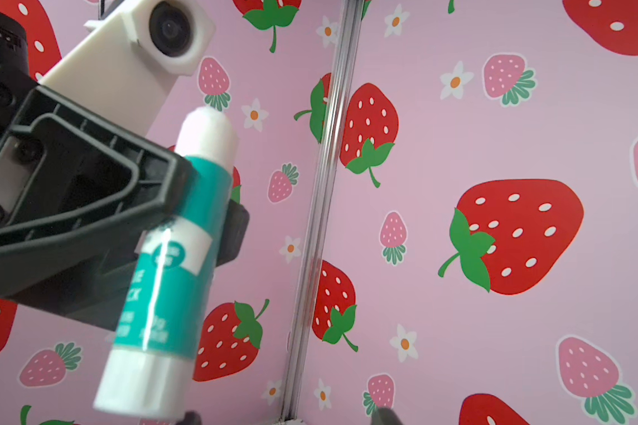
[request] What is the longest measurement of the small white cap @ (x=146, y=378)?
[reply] 0.8 in
